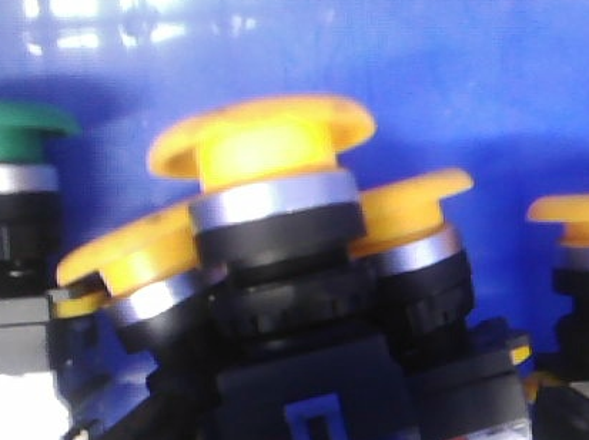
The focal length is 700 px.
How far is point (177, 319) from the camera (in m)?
0.136
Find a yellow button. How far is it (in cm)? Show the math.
Pixel: (401, 210)
Edges: (401, 181), (418, 239)
Size in pixels = √((418 − 401)² + (239 − 181)²) = 60 px
Actual size ≈ 1.2 cm
Distance from the camera = focal length × actual size ÷ size in pixels = 700 × 1.2 ÷ 60 = 14.0 cm
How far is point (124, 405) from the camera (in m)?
0.160
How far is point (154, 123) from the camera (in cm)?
16.3
